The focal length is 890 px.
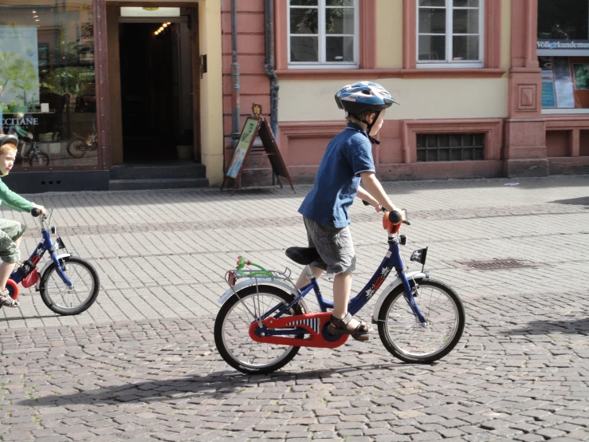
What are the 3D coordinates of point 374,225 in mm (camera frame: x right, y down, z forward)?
(1008, 55, 11320)

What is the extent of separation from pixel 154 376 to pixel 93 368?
0.45m

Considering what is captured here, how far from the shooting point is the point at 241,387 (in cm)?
524

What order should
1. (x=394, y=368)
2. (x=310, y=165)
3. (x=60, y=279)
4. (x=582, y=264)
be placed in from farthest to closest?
(x=310, y=165)
(x=582, y=264)
(x=60, y=279)
(x=394, y=368)

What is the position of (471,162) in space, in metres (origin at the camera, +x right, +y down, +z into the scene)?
(3.17, -1.05, 16.03)

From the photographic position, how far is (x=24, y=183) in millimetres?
14438

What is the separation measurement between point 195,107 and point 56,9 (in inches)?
120

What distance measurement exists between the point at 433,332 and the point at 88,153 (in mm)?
10252

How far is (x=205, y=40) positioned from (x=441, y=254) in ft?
23.8

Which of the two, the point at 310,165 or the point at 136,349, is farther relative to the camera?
the point at 310,165

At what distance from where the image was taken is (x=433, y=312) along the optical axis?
5613 millimetres

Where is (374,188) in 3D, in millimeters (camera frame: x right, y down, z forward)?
(461, -187, 5176)

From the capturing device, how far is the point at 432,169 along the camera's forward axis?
15.9 metres

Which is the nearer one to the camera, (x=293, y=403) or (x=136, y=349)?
(x=293, y=403)

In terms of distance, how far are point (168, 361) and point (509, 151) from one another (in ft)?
37.3

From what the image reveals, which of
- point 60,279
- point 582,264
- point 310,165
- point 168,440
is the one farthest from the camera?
point 310,165

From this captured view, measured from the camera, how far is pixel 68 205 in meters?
13.2

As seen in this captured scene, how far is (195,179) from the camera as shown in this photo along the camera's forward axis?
15320 millimetres

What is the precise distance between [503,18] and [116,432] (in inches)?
517

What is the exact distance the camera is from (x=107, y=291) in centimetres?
792

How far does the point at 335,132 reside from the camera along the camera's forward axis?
1528cm

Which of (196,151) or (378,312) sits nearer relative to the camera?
(378,312)

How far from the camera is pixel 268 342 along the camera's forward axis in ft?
17.8
